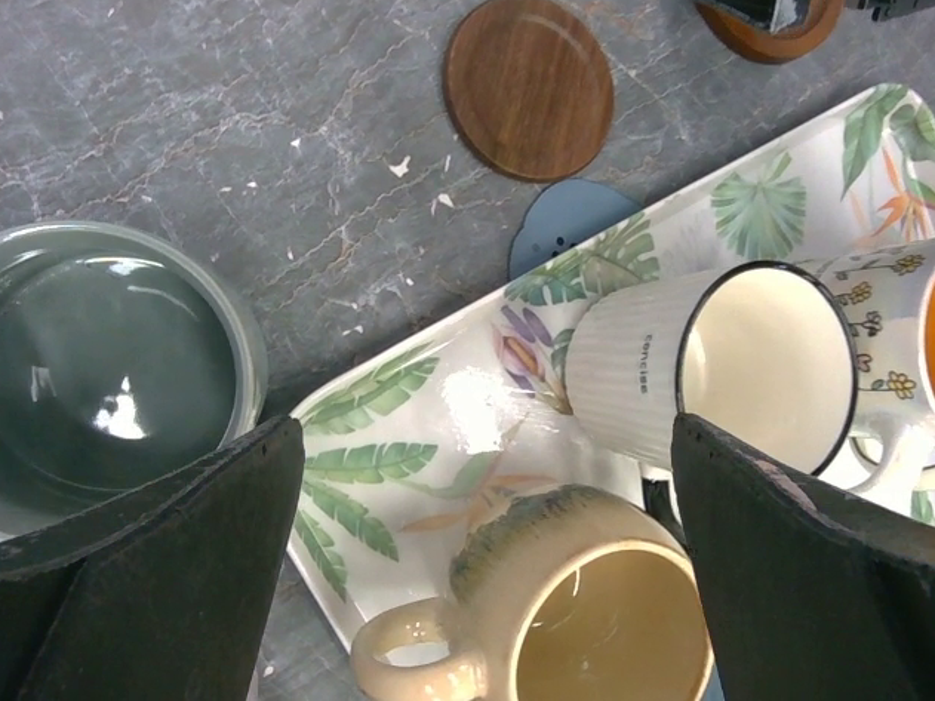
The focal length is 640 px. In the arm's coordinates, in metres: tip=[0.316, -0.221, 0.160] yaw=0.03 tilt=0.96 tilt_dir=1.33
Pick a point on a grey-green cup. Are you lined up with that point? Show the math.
Grey-green cup: pixel (73, 360)
Going straight down, the gripper lands at: (370, 398)
Offset right in the image ≈ -0.114 m
Offset up in the image ≈ 0.017 m
Image right, in the arm's axes = (cos(yaw), sin(yaw)) = (cos(0.03), sin(0.03)) = (1.000, 0.030)
Image up, in the arm's axes = (-sin(yaw), cos(yaw)) = (-0.030, 1.000)
Move = offset right · image right + offset up · image up = -0.114 · (1.000, 0.030) + 0.017 · (-0.030, 1.000) = (-0.115, 0.014) m
New position = tip + move = (0.316, -0.221) + (-0.115, 0.014) = (0.201, -0.207) m
Length of the move = √((-0.115)² + 0.014²) = 0.116 m
Lined up (within 0.02 m)? 0.116 ≥ 0.02, so no
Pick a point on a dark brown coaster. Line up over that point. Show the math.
Dark brown coaster: pixel (526, 79)
Going straight down, the gripper lands at: (370, 398)
Offset right in the image ≈ 0.074 m
Offset up in the image ≈ 0.152 m
Image right, in the arm's axes = (cos(yaw), sin(yaw)) = (cos(0.03), sin(0.03)) = (1.000, 0.030)
Image up, in the arm's axes = (-sin(yaw), cos(yaw)) = (-0.030, 1.000)
Move = offset right · image right + offset up · image up = 0.074 · (1.000, 0.030) + 0.152 · (-0.030, 1.000) = (0.069, 0.154) m
New position = tip + move = (0.316, -0.221) + (0.069, 0.154) = (0.385, -0.067) m
Length of the move = √(0.069² + 0.154²) = 0.169 m
Already lined up (within 0.02 m)? 0.169 ≥ 0.02, so no
